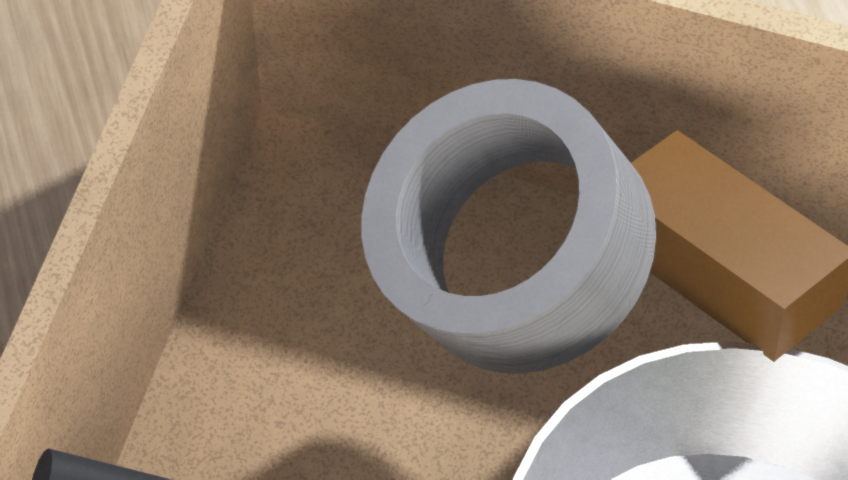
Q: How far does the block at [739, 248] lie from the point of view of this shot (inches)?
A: It's 36.4 inches away.
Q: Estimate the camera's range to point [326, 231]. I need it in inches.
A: Point [326, 231] sits about 43.2 inches away.
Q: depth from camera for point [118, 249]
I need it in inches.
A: Its depth is about 37.4 inches.
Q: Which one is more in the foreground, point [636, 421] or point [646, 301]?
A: Looks like point [636, 421].
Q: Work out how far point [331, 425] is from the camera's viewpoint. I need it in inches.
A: Roughly 41.3 inches.
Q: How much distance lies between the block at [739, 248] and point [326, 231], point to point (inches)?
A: Around 9.5 inches, point to point.
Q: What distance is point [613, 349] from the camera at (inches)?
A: Estimated at 42.1 inches.
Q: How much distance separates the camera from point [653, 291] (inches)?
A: 42.6 inches or so.
